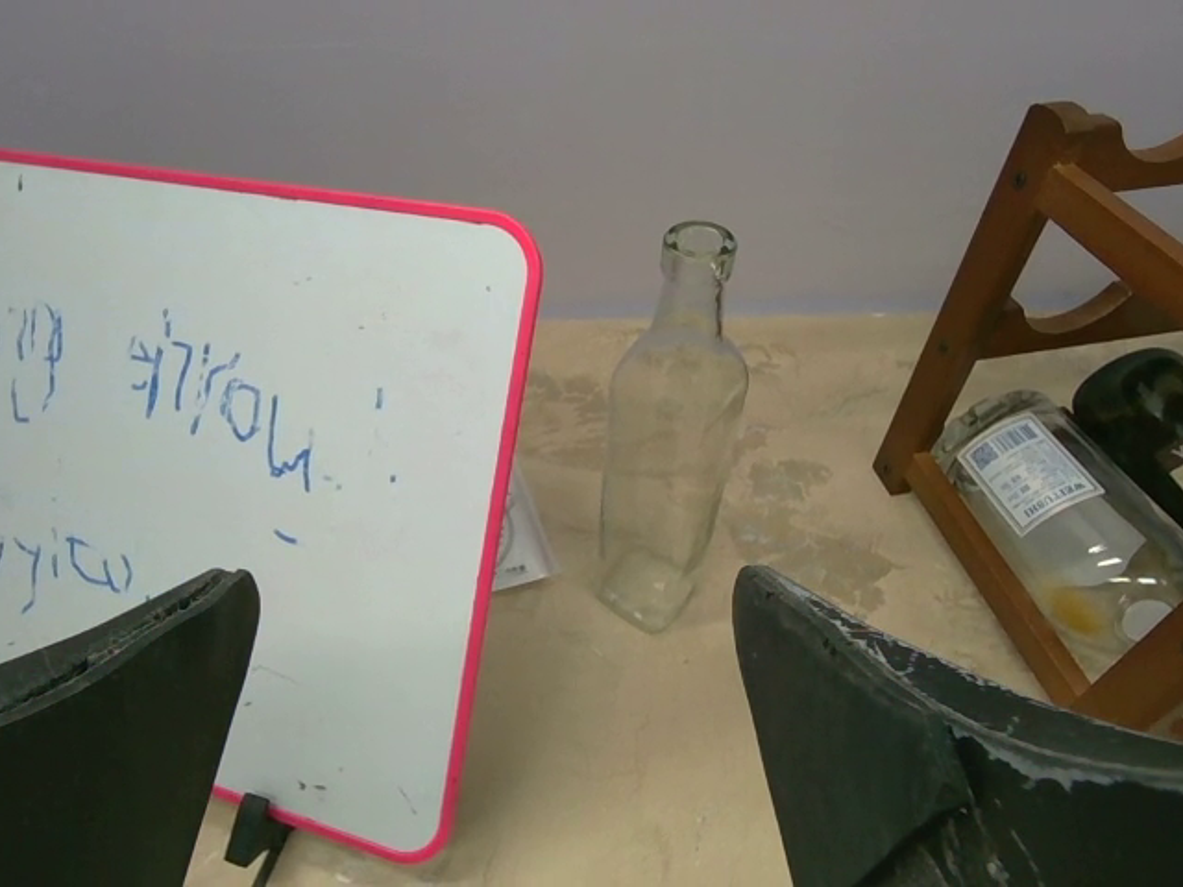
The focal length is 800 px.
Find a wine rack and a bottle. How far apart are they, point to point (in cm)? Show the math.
Wine rack: pixel (1067, 174), depth ≈ 37.2 cm
Bottle: pixel (681, 374), depth ≈ 35.7 cm
Gap across the image ≈ 21.0 cm
Depth gap = 37.2 − 35.7 = 1.5 cm
Distance = √(gap across the image² + depth gap²) = √(21.0² + 1.5²) = 21.1 cm
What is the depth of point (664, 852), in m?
0.404
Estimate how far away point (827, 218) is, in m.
0.643
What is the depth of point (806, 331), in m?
0.687
